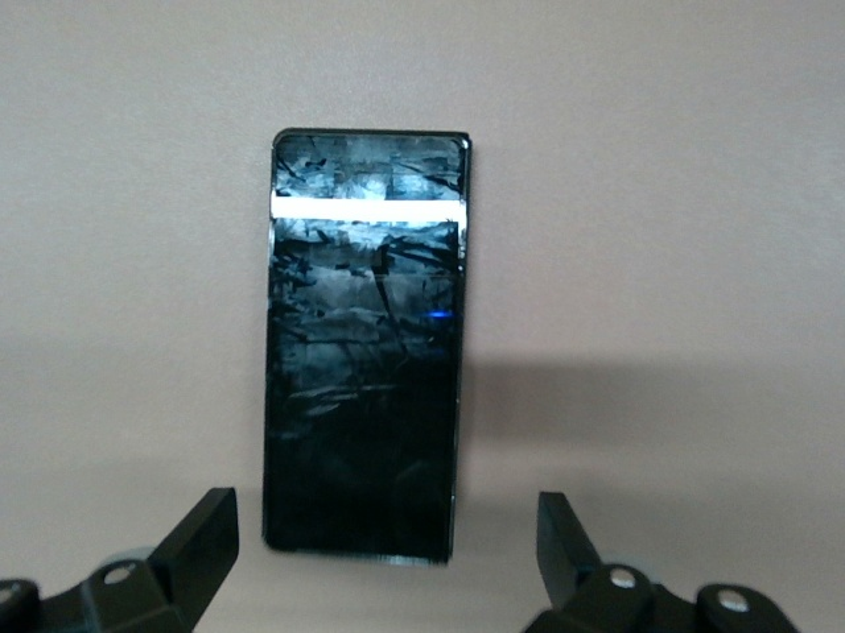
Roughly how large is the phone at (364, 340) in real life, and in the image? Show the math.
Actual size ≈ 15.2 cm
Edge pixels: (357, 555), (372, 131)
Apparent size = √((372 − 357)² + (555 − 131)²) = 424 px
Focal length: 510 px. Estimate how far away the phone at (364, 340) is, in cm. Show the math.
Distance = focal length × actual size / apparent size = 510 × 15.2 / 424 = 18.3 cm
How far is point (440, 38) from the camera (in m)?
0.188
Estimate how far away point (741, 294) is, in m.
0.191
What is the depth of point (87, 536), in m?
0.205
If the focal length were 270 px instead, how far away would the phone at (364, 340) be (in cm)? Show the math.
Distance = focal length × actual size / apparent size = 270 × 15.2 / 424 = 9.7 cm
